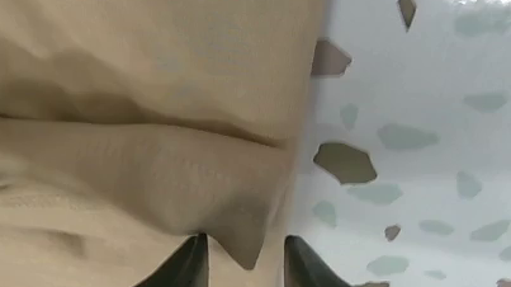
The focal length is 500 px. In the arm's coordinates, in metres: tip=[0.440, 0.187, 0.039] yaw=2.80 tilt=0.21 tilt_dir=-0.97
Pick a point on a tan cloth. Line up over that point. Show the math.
Tan cloth: pixel (74, 47)
Going straight down, the gripper lands at: (243, 242)
Offset right in the picture ≈ -0.049 m
Offset up in the picture ≈ 0.049 m
Picture right, in the arm's axes = (cos(yaw), sin(yaw)) = (cos(2.80), sin(2.80)) = (-0.942, 0.335)
Picture up, in the arm's axes = (-sin(yaw), cos(yaw)) = (-0.335, -0.942)
Move = offset right · picture right + offset up · picture up = -0.049 · (-0.942, 0.335) + 0.049 · (-0.335, -0.942) = (0.030, -0.063) m
New position = tip + move = (0.440, 0.187) + (0.030, -0.063) = (0.470, 0.124) m
Distance to move = √(0.030² + (-0.063)²) = 0.070 m
Lined up before moving (within 0.02 m)? 0.070 ≥ 0.02, so no
